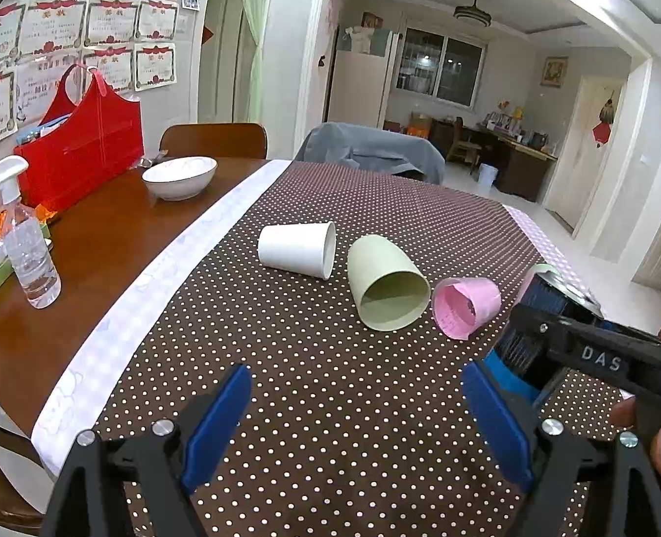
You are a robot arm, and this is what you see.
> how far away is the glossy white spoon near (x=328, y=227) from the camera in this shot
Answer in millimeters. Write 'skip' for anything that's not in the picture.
skip
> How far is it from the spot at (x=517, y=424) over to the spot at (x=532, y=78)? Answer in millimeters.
5672mm
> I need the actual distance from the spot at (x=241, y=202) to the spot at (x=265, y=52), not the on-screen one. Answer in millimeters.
2073mm
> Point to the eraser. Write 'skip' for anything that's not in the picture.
skip
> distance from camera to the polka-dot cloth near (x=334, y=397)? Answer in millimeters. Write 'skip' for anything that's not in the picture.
250mm
